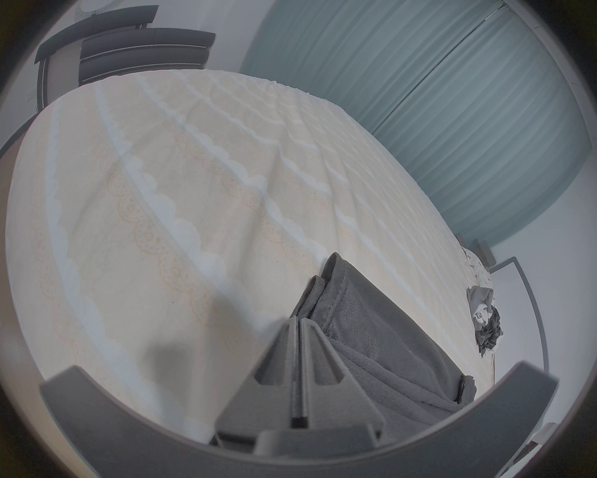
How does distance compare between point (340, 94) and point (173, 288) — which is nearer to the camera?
point (173, 288)

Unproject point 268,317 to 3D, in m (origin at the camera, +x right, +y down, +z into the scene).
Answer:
(-0.019, 0.051, 0.099)

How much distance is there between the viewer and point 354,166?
31.9 cm

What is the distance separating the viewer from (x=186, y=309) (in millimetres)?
74

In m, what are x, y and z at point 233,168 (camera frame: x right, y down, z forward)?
(-0.061, -0.067, 0.140)

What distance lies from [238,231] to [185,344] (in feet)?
0.265

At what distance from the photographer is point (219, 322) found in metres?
0.082

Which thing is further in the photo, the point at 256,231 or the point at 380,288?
the point at 380,288

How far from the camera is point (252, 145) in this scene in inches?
6.85

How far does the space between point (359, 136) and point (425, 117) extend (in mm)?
977

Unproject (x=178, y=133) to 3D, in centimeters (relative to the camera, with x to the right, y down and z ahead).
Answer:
(-12.4, -10.9, 12.6)

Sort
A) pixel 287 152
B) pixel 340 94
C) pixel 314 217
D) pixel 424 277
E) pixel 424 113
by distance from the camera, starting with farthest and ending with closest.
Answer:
pixel 340 94
pixel 424 113
pixel 424 277
pixel 287 152
pixel 314 217

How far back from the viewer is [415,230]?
34.9 centimetres

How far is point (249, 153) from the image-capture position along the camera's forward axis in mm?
164

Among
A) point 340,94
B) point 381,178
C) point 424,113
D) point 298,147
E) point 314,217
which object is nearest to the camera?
point 314,217

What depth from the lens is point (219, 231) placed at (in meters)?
0.108

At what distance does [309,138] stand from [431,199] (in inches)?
61.84

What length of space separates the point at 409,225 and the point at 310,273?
330mm

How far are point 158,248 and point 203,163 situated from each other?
3.43 inches

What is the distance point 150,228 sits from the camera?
0.080 m

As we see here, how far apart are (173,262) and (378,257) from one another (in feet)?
0.701

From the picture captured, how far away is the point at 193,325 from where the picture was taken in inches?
2.85

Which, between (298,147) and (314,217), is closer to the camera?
(314,217)
